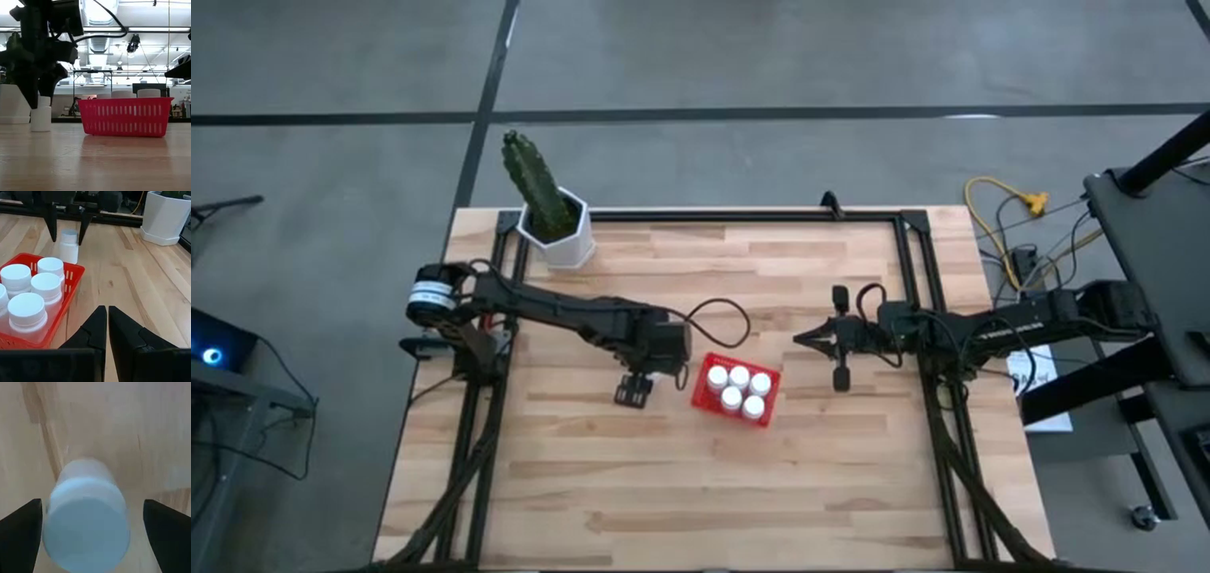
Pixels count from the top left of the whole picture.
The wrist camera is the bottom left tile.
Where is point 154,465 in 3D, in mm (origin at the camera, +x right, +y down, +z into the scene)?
(40, -8, 154)

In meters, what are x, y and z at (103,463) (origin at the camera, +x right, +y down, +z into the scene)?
(0.005, -0.010, 0.152)

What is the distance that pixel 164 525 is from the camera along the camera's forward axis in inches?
3.50

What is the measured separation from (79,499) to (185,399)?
4.17 inches

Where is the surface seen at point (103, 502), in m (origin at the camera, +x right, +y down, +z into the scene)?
(0.003, 0.010, 0.085)

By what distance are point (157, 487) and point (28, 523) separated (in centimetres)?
10.5

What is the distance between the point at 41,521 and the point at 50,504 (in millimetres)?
15

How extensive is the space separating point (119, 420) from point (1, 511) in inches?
4.26

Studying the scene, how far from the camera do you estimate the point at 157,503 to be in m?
0.103

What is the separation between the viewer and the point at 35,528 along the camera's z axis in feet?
0.288

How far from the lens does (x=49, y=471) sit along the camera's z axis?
0.151 metres

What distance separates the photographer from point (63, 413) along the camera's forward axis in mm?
142

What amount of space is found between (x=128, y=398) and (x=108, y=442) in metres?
0.031

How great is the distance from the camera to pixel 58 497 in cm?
9.2

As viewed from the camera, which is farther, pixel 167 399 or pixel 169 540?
pixel 167 399

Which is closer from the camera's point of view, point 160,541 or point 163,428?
point 160,541

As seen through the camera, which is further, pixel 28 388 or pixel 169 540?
pixel 28 388

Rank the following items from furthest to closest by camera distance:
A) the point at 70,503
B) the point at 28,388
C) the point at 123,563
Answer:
1. the point at 123,563
2. the point at 28,388
3. the point at 70,503

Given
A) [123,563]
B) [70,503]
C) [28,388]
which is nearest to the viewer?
[70,503]

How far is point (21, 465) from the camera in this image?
14.9 centimetres

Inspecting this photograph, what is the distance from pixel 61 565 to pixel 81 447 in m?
0.082

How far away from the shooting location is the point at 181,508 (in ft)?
0.537

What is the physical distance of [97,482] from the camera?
9.9 centimetres
